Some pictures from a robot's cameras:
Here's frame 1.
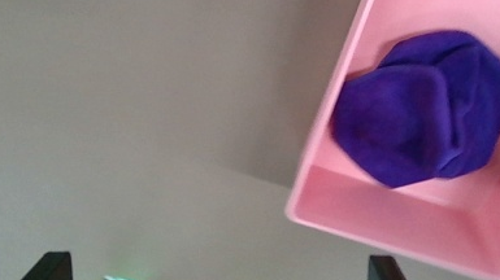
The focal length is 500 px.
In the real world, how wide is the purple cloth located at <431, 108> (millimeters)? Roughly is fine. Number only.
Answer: 157
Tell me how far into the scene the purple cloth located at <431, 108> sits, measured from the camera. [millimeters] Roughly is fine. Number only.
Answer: 502
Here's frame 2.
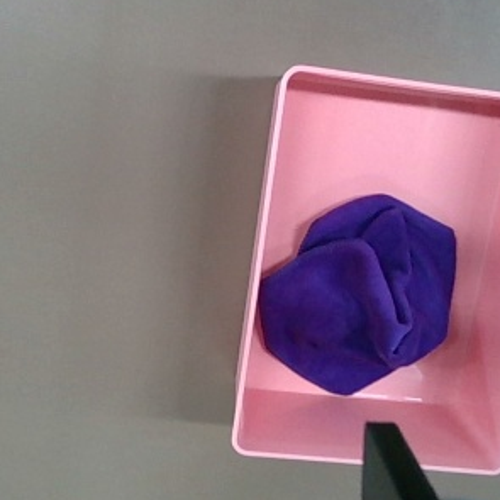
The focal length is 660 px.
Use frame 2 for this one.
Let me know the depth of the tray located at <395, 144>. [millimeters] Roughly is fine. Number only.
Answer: 595
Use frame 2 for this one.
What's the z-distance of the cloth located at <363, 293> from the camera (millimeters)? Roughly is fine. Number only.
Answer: 581
